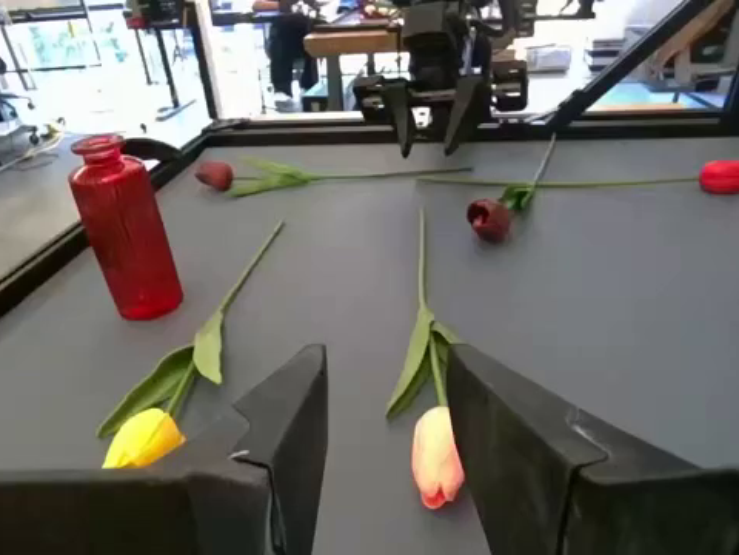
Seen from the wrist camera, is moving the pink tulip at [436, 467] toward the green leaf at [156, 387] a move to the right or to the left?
left

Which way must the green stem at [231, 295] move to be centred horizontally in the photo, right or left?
right

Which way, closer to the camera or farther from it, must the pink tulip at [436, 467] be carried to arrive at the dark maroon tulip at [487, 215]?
farther

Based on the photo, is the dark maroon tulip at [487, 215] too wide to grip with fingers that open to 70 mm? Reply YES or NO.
NO

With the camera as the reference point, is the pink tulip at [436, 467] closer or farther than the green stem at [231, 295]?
closer

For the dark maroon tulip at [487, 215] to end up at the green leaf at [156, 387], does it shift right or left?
left

